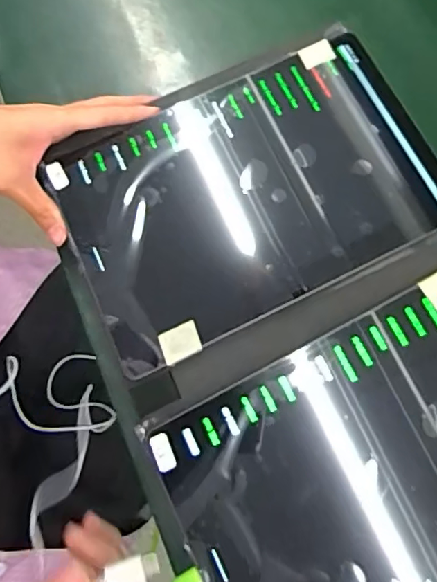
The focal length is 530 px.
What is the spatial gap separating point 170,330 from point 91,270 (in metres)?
0.067

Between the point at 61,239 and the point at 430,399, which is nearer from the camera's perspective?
the point at 430,399

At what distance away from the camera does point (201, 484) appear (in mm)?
342

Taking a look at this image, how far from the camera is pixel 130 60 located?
1.407 ft

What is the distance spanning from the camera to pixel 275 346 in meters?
0.351

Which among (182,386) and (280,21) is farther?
(280,21)

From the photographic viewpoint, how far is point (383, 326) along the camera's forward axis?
1.140 feet

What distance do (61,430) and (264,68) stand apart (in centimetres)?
33.1

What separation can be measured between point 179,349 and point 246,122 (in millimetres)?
167

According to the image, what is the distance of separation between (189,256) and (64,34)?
23.7 cm

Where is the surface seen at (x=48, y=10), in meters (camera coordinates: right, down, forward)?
(-0.149, -0.247, 0.437)

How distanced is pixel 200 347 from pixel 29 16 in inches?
12.73

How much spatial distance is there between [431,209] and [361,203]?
47mm

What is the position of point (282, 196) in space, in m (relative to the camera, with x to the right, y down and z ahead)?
(0.045, -0.068, 0.363)

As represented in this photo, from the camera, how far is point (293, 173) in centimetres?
36.5

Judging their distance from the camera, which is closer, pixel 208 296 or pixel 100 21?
pixel 208 296

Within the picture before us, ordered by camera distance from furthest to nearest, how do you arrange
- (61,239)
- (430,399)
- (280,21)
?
(280,21) → (61,239) → (430,399)

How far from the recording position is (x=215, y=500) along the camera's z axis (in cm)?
34.0

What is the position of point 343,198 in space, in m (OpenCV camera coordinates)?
(0.087, -0.066, 0.360)

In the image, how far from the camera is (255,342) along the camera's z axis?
0.353 m

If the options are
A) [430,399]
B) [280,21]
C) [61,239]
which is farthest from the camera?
[280,21]

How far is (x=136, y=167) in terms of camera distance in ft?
1.228

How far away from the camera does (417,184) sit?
1.178 feet
